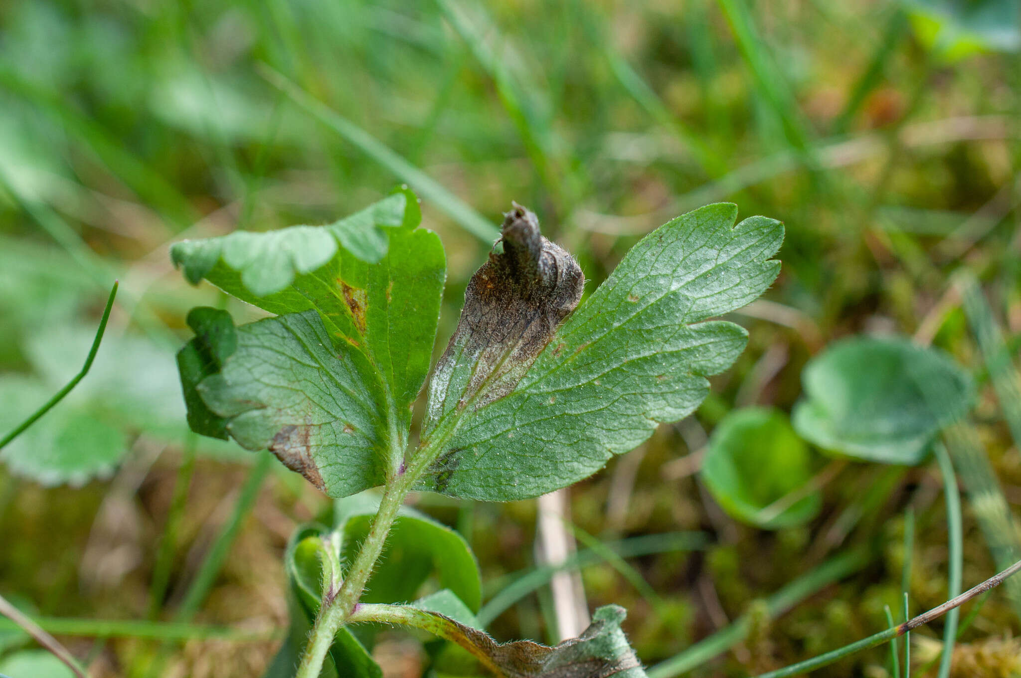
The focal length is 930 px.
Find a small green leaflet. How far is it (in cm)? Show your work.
Pixel: (598, 359)
Edge pixels: (421, 485), (782, 228)
Apparent span = sqrt((782 - 421)^2 + (485 - 228)^2) = 443 px
Physical span ≈ 3.1 cm
Depth = focal length * physical span / apparent span = 930 * 3.1 / 443 = 6.5 cm
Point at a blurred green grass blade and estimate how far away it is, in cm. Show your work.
Pixel: (387, 158)
Edge pixels: (260, 67), (495, 238)
Apparent span = sqrt((495 - 260)^2 + (238 - 67)^2) = 291 px
Physical span ≈ 3.1 cm
Depth = focal length * physical span / apparent span = 930 * 3.1 / 291 = 9.9 cm
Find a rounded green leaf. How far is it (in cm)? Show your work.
Pixel: (880, 398)
Edge pixels: (794, 409), (970, 390)
Apparent span = sqrt((970 - 794)^2 + (409 - 390)^2) = 177 px
Physical span ≈ 1.8 cm
Depth = focal length * physical span / apparent span = 930 * 1.8 / 177 = 9.5 cm
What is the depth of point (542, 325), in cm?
6.7
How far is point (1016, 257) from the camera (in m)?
0.11
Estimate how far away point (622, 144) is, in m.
0.13
